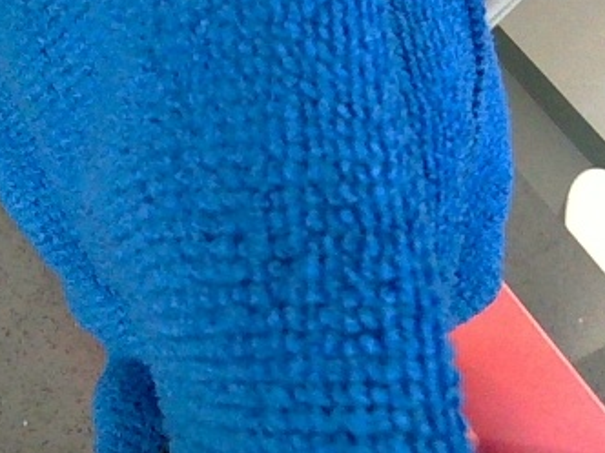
What is the distance between the spot at (x=325, y=317) and the spot at (x=31, y=326), measured point to point? In inches, please. Answer: 16.8 in
What is the distance between the spot at (x=257, y=266) and the spot at (x=201, y=313), measured point to point? In inches, please. Answer: 0.3 in
What is the distance between the spot at (x=183, y=82) and the spot at (x=208, y=221), measured point to point? In inches, please. Answer: 0.6 in
Say the depth of the spot at (x=387, y=128). In inches, please. Answer: 2.7 in
From this vantage point, how far off is the spot at (x=257, y=266)? In inches, please. Answer: 2.5 in
What's the range from the camera to the spot at (x=201, y=313)? In inches, please. Answer: 2.6 in
